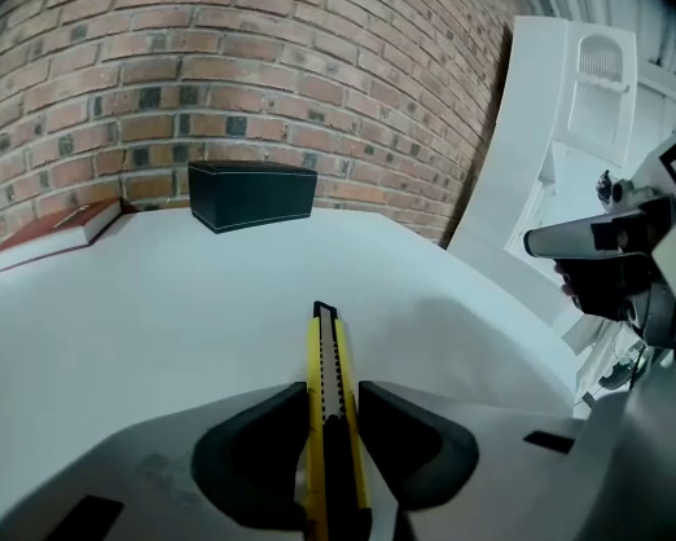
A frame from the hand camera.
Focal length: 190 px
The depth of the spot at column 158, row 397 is 7.4 centimeters.
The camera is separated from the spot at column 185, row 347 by 10.8 centimeters.
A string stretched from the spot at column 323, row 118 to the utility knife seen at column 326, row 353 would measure 50.1 centimeters.
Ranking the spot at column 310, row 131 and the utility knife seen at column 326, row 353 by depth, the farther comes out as the spot at column 310, row 131.
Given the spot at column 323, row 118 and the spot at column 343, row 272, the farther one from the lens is the spot at column 323, row 118.
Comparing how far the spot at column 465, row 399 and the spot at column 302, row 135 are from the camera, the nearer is the spot at column 465, row 399.
